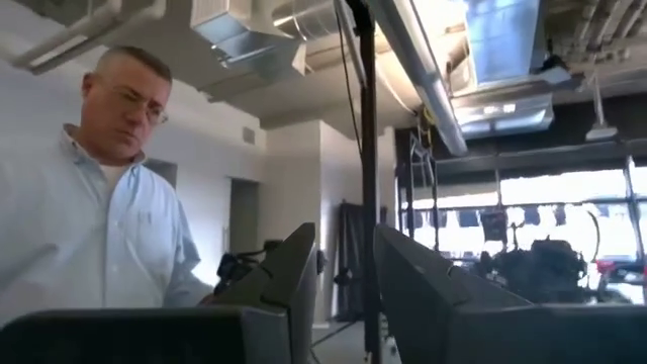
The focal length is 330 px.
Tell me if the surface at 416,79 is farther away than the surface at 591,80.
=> No.
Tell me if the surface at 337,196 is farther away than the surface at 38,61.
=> Yes.
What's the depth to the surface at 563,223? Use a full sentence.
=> The depth of the surface at 563,223 is 4.25 m.
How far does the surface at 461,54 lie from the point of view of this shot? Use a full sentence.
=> The camera is separated from the surface at 461,54 by 3.89 m.
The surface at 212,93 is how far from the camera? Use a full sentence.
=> In this image, the depth of the surface at 212,93 is roughly 4.48 m.
